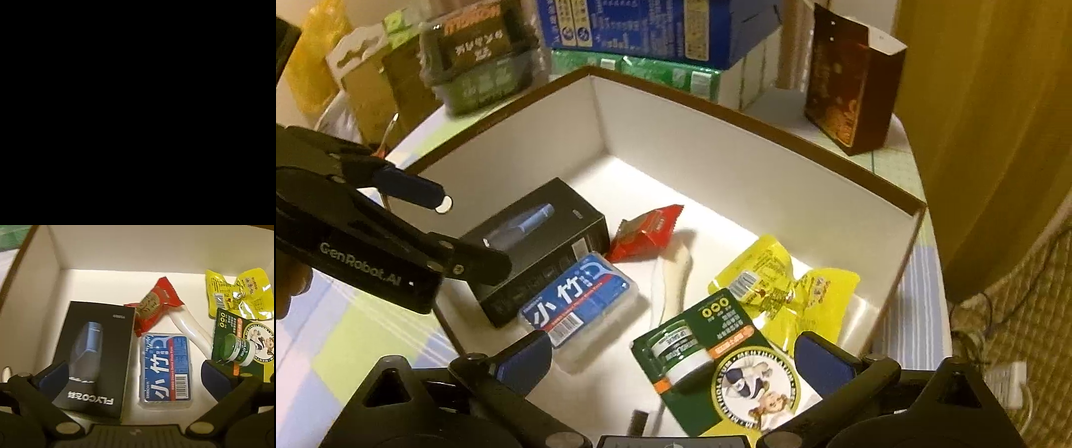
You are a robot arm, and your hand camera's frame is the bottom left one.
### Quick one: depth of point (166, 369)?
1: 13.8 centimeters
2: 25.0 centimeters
2

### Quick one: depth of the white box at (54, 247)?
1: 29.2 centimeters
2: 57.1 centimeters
1

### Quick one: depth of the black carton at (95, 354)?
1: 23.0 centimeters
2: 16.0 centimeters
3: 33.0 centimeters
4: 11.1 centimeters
1

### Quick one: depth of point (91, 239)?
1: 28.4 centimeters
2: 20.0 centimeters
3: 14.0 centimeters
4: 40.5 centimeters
1

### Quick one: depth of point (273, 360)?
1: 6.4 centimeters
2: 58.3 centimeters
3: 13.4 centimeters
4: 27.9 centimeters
4

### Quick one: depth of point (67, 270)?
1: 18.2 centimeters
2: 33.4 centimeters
2

